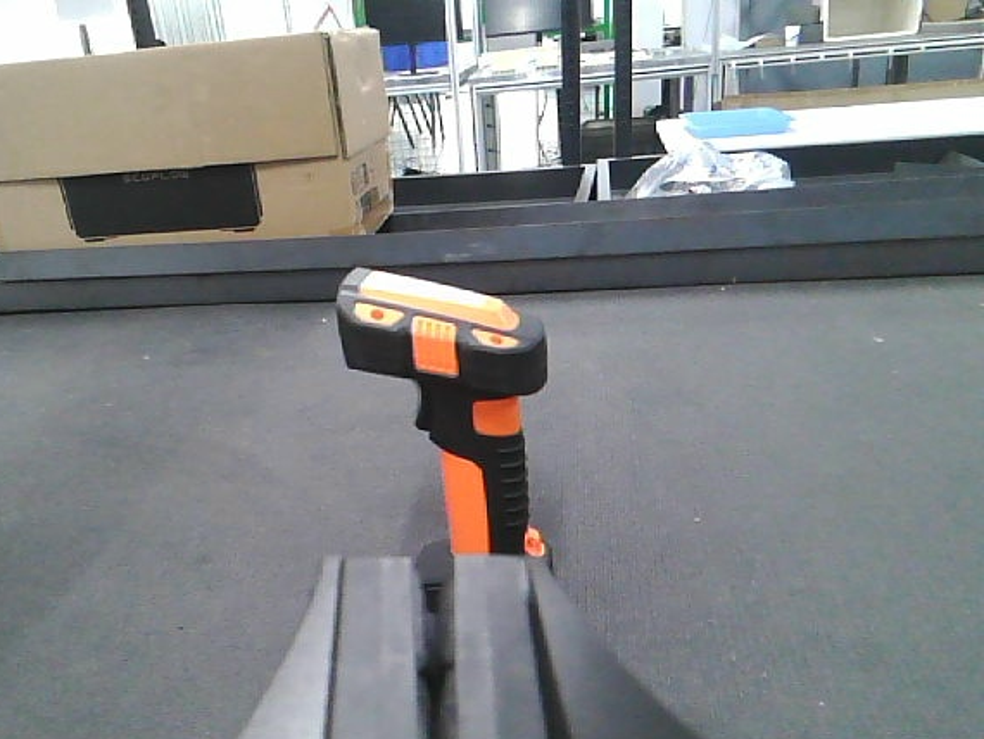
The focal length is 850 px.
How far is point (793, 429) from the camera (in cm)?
62.4
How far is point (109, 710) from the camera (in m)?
0.431
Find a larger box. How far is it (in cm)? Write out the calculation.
Pixel: (242, 138)
Edges: (160, 49), (178, 241)
Apparent size = √((178 - 160)² + (241 - 49)²) = 193 px
Actual size ≈ 22.5 cm
Distance from the camera = focal length · actual size / apparent size = 850 · 22.5 / 193 = 99.1 cm
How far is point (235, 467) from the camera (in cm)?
66.5
